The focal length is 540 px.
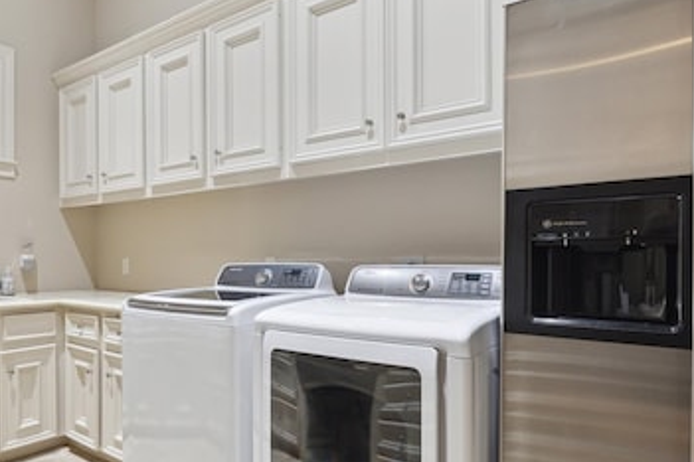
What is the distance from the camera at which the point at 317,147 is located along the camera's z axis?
2330 mm

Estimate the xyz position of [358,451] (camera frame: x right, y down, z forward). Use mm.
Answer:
(27, 654, 1601)

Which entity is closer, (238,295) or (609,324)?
(609,324)

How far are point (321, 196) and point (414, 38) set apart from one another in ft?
2.90

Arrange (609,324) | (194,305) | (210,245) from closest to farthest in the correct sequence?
(609,324)
(194,305)
(210,245)

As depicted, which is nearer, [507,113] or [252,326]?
[507,113]

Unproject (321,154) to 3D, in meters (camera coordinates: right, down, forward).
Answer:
(-0.12, -0.31, 2.32)

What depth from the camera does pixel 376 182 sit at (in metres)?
2.55

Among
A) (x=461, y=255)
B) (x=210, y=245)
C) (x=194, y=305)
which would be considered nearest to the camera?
(x=194, y=305)

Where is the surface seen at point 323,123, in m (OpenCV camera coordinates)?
(-0.12, -0.44, 2.32)

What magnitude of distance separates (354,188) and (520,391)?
137cm

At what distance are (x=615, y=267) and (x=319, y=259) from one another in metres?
1.45

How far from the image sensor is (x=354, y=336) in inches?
62.0

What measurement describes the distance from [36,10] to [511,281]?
360 cm

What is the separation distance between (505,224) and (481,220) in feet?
2.60

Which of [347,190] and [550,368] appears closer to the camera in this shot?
[550,368]

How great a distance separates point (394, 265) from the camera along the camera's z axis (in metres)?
2.27

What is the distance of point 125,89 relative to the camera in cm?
308

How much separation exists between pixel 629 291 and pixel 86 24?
3877mm

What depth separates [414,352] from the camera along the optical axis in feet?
4.83

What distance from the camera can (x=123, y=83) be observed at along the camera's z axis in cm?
308

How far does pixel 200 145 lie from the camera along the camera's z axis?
2.70 metres

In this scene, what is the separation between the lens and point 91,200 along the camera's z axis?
3.27 metres
